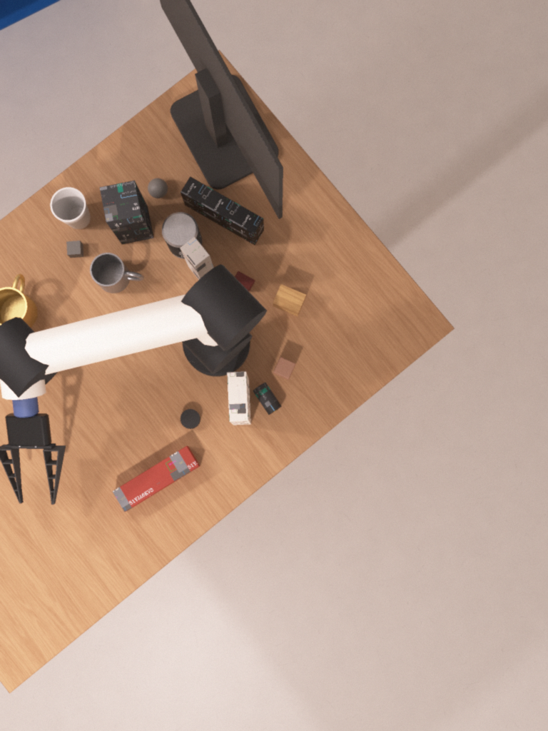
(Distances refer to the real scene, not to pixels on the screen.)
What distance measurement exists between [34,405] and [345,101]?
1.549m

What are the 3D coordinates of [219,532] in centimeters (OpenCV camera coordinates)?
(-16.0, 49.0, 269.2)

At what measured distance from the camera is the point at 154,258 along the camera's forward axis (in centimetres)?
197.2

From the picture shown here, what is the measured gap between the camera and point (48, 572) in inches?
74.89

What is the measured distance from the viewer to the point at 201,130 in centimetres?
199.2

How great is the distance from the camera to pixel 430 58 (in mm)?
2844

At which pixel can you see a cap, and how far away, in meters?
(190, 418), 1.919 meters

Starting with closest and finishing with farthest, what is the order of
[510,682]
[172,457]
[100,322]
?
1. [100,322]
2. [172,457]
3. [510,682]

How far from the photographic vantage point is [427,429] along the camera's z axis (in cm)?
272.2

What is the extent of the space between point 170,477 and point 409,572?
106.5 centimetres

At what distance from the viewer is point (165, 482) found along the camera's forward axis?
1.885 m

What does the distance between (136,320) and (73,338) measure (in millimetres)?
125

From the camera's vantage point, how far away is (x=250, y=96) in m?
2.010

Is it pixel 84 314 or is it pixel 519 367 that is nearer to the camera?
pixel 84 314

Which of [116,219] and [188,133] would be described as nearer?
[116,219]

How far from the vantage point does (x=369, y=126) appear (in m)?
2.822

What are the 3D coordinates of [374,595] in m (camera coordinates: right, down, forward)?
(0.291, 0.668, 2.671)

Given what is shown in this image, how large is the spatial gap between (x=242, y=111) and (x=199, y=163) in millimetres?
410
